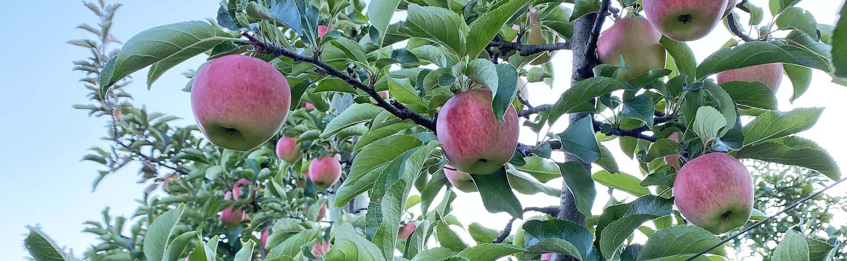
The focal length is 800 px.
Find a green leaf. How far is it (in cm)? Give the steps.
Position in the image: (760, 58)
Edges: (700, 63), (826, 59)
Apparent size = √((826 - 700)² + (63 - 59)²) = 126 px
Physical size ≈ 10.0 cm
Distance from the camera = focal length × physical size / apparent size = 800 × 10.0 / 126 = 63.5 cm
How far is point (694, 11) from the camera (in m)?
0.631
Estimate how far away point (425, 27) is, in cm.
60.6
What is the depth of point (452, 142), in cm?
60.6
